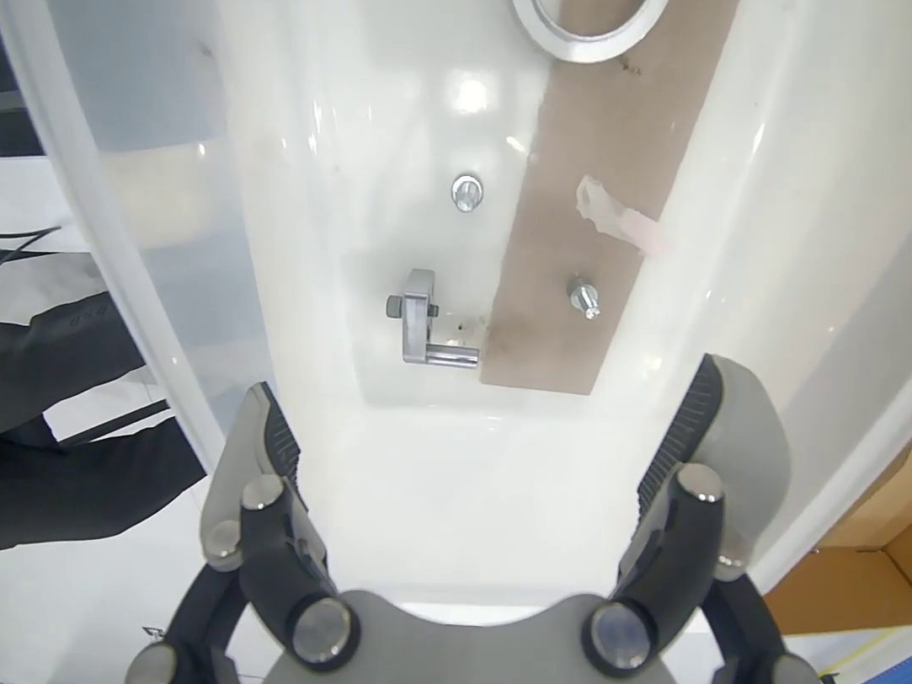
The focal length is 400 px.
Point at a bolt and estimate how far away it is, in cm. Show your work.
Position in the image: (586, 296)
Edges: (570, 279), (598, 315)
Size in the image = √((598 − 570)² + (315 − 279)²) = 46 px
Physical size ≈ 2.1 cm
Depth = focal length × physical size / size in the image = 400 × 2.1 / 46 = 18.3 cm
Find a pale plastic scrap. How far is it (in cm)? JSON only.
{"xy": [616, 216], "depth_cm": 16.9}
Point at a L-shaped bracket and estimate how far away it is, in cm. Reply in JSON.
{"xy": [424, 330], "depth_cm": 18.4}
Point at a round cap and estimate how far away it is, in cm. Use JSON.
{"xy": [466, 189], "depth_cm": 16.1}
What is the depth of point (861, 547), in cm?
33.1
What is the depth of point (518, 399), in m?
0.227
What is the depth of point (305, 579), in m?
0.068
